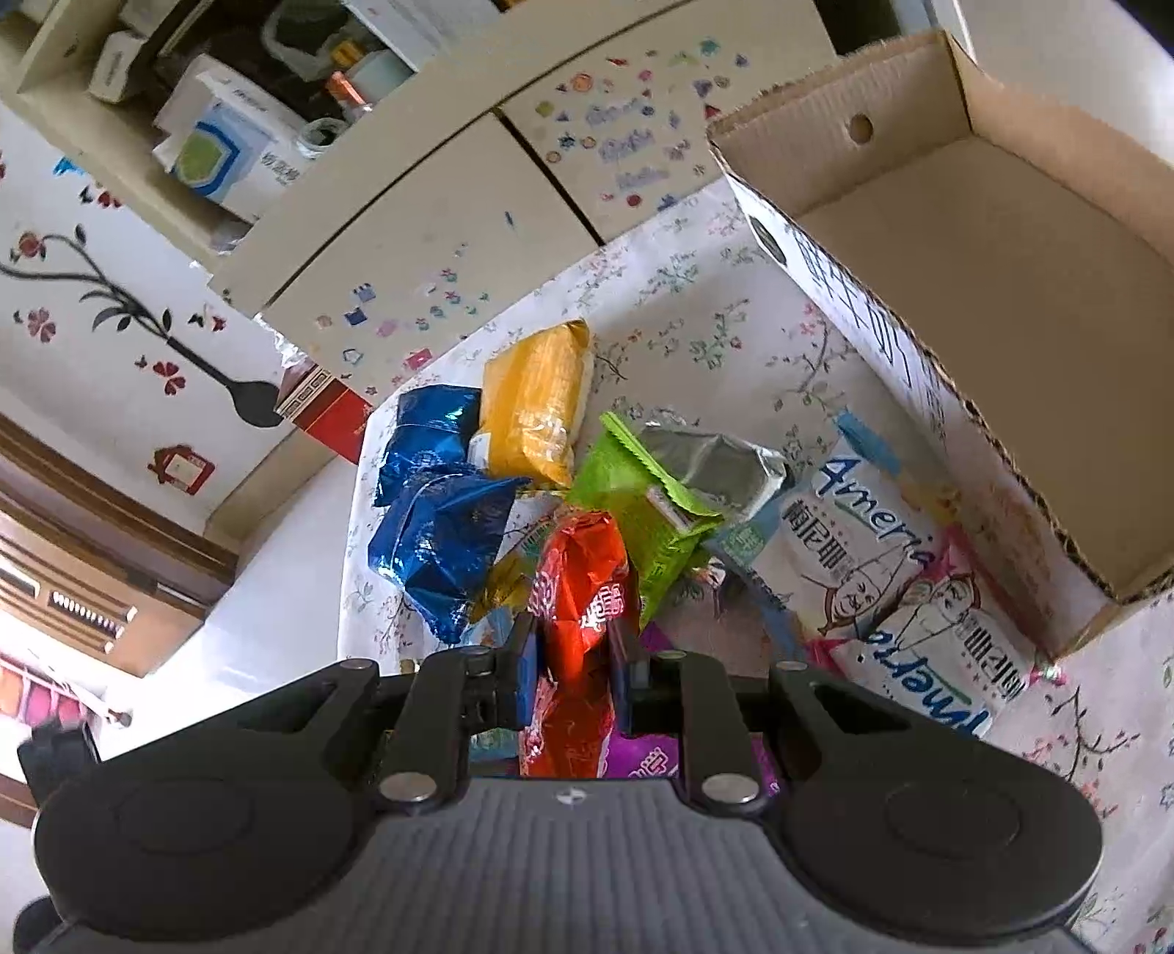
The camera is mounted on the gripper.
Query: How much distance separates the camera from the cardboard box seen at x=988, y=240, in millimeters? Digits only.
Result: 195
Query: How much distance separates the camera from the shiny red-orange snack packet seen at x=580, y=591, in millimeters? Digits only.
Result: 122
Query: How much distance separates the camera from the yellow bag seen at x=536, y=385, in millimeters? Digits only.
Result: 289
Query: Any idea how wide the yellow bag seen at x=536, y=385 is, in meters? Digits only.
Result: 0.061
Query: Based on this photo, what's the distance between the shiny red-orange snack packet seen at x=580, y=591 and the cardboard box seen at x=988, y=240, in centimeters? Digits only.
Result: 27.3
